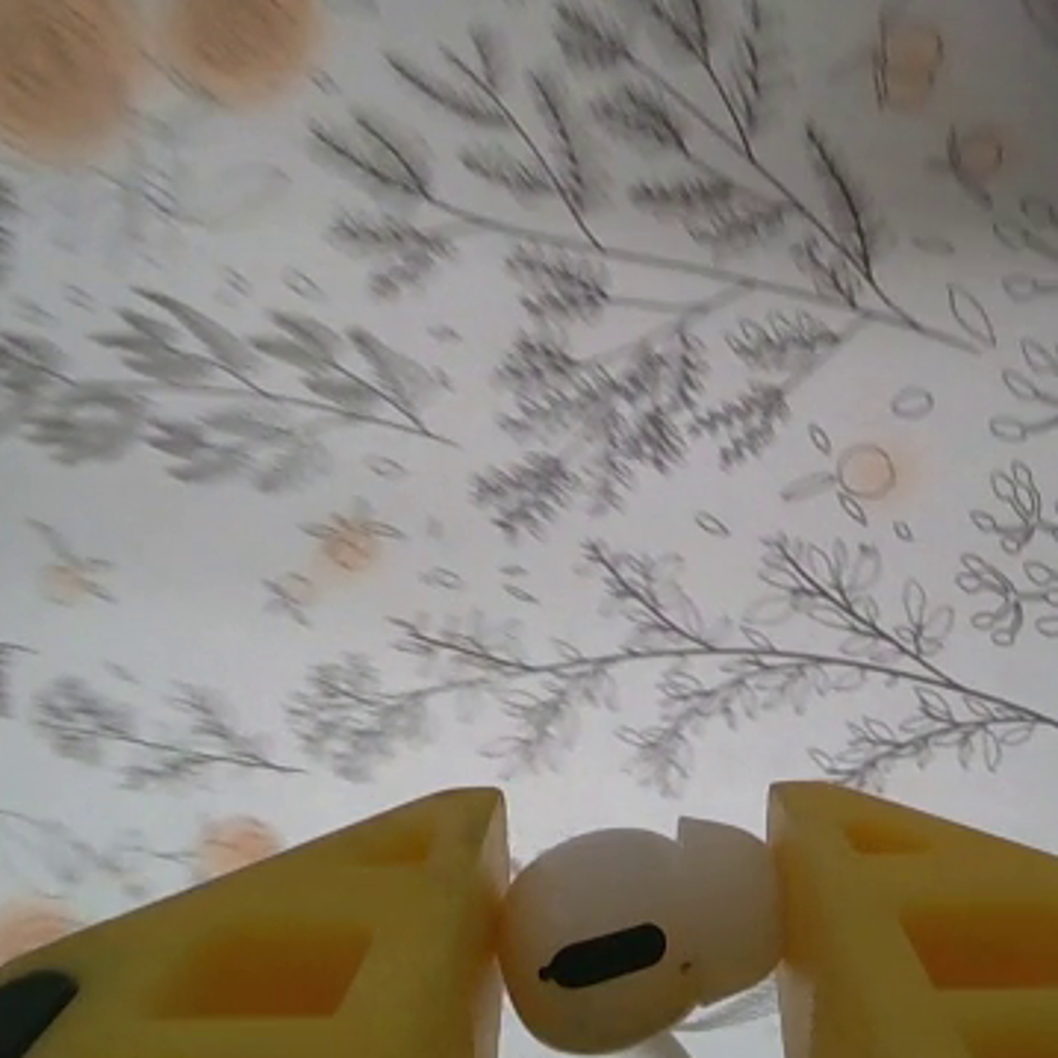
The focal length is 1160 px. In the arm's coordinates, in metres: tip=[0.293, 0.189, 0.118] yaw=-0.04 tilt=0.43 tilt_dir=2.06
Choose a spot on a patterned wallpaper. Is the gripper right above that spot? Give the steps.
Patterned wallpaper: at (411, 246)
Going straight down, the gripper lands at: (639, 838)
Gap right in the image ≈ -0.064 m
Gap up in the image ≈ 0.055 m
Image right, in the arm's axes = (cos(yaw), sin(yaw)) = (cos(-0.04), sin(-0.04)) = (0.999, -0.040)
Image up, in the arm's axes = (-sin(yaw), cos(yaw)) = (0.040, 0.999)
Move = gap right × image right + gap up × image up = -0.064 × (0.999, -0.040) + 0.055 × (0.040, 0.999) = (-0.062, 0.058) m
New position = tip + move = (0.293, 0.189) + (-0.062, 0.058) = (0.231, 0.247) m
Distance to move = √((-0.062)² + 0.058²) = 0.085 m
Lined up (within 0.02 m)? 0.085 ≥ 0.02, so no
